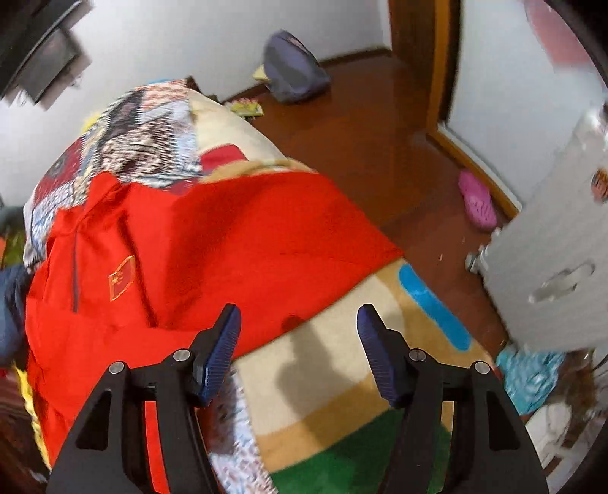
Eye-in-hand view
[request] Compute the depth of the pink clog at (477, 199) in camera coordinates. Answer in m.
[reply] 0.621 m
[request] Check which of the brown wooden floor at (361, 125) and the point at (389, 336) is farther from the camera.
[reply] The brown wooden floor at (361, 125)
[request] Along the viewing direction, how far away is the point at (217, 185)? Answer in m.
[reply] 0.206 m
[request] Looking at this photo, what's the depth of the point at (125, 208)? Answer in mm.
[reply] 275 mm
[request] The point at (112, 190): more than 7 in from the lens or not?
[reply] Yes
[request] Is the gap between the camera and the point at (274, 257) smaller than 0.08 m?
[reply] No
